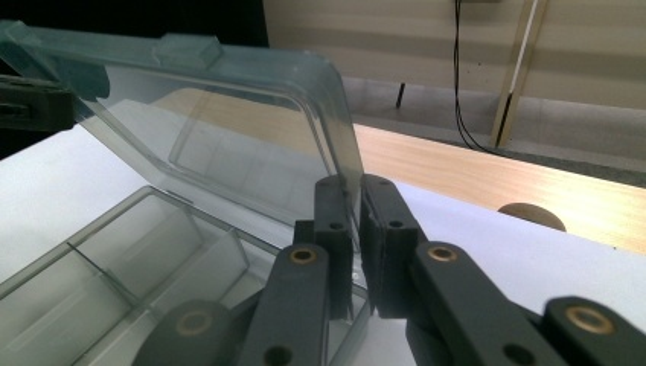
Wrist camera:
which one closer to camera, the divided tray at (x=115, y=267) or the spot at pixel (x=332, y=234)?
the spot at pixel (x=332, y=234)
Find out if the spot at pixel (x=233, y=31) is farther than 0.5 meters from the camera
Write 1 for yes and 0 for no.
1
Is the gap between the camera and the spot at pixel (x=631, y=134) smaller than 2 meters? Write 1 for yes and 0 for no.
1
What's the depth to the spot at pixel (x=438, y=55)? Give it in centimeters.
127.1 centimeters
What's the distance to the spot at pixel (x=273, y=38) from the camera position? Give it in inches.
61.6 inches
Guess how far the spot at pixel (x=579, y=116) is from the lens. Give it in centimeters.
153.7 centimeters
